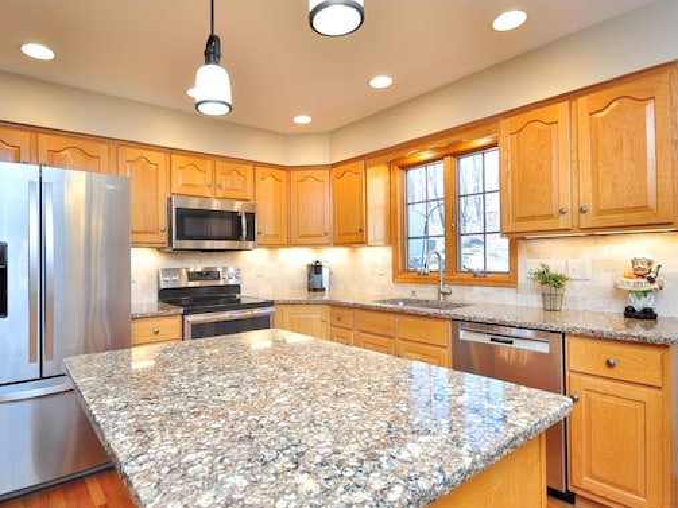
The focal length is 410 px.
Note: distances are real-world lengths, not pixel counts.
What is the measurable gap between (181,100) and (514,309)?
110 inches

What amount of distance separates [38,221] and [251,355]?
160cm

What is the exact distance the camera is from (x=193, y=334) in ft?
9.56

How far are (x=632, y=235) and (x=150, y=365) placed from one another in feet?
8.12

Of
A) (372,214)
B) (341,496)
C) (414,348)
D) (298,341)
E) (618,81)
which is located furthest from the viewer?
(372,214)

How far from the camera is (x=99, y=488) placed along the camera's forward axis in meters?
2.24

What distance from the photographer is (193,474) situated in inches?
24.4

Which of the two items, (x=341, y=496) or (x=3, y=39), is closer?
(x=341, y=496)

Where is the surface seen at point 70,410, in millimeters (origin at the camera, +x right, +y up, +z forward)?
(-1517, -883, 2262)

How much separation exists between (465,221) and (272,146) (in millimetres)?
1927

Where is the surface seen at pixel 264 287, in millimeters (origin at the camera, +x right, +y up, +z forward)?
(-747, -337, 4074)

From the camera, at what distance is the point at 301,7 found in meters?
1.99

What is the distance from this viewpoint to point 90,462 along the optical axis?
7.61 ft

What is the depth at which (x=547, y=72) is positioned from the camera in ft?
7.95

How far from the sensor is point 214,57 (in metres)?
1.49

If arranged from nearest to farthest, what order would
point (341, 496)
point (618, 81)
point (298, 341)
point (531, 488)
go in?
1. point (341, 496)
2. point (531, 488)
3. point (298, 341)
4. point (618, 81)

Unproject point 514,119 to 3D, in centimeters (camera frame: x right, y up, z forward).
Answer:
(107, 83, 257)

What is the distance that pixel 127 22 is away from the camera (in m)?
2.06

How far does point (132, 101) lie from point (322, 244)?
1.98 metres

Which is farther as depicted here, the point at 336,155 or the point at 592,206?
the point at 336,155

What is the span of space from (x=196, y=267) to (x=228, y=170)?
2.97 feet

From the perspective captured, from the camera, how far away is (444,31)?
2261mm

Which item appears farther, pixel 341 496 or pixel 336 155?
pixel 336 155
